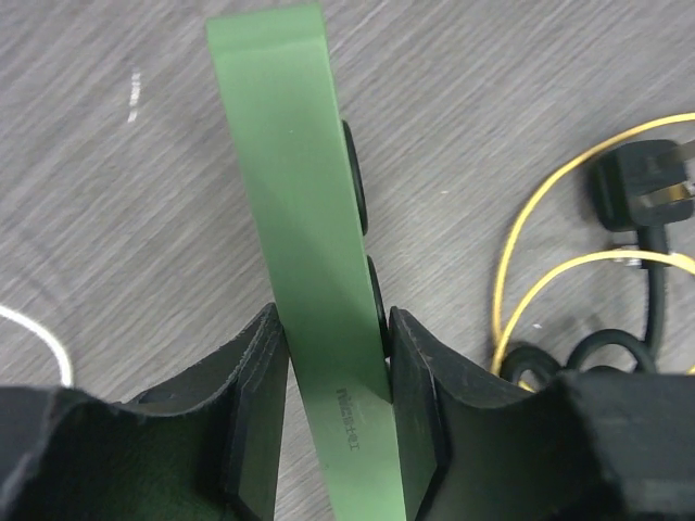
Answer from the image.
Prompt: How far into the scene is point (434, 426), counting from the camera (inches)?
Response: 2.8

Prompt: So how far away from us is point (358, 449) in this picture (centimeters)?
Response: 15.1

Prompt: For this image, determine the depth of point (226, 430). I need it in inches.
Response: 2.7

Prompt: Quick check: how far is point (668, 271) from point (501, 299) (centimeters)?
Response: 7.9

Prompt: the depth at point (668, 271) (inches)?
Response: 7.8

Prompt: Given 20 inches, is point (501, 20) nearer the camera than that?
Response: Yes

